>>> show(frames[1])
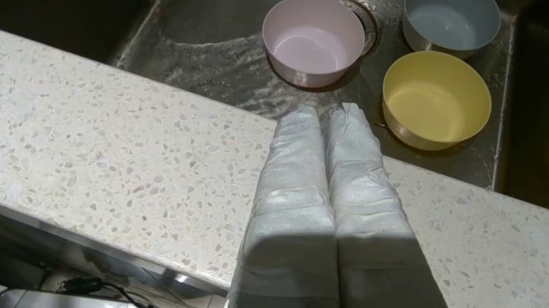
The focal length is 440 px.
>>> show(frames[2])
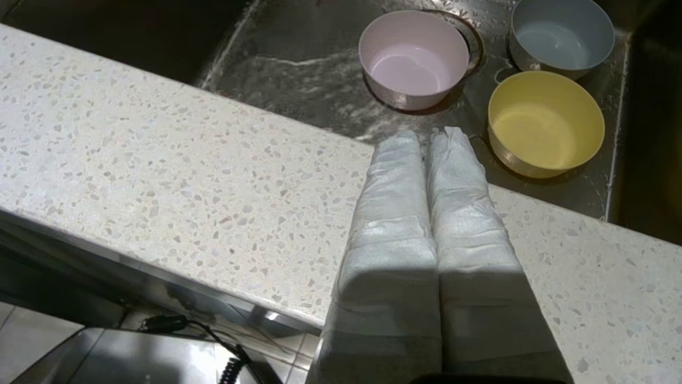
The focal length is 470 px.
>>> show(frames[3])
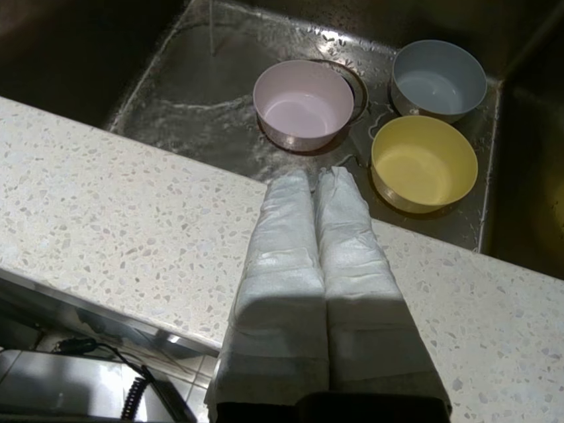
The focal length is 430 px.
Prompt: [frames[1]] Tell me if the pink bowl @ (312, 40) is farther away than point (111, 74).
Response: yes

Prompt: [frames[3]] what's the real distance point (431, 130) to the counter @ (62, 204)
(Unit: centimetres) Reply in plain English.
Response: I'd say 42.9 centimeters.

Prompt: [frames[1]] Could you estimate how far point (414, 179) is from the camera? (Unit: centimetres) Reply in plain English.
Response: Approximately 24.9 centimeters.

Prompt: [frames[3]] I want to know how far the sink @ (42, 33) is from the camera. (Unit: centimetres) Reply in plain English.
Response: Depth: 40.0 centimeters.

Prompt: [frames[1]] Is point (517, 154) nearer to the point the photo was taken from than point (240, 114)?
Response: no

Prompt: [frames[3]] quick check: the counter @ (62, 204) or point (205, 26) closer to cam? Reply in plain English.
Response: The counter @ (62, 204), by the look of it.

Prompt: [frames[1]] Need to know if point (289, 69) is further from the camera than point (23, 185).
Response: yes

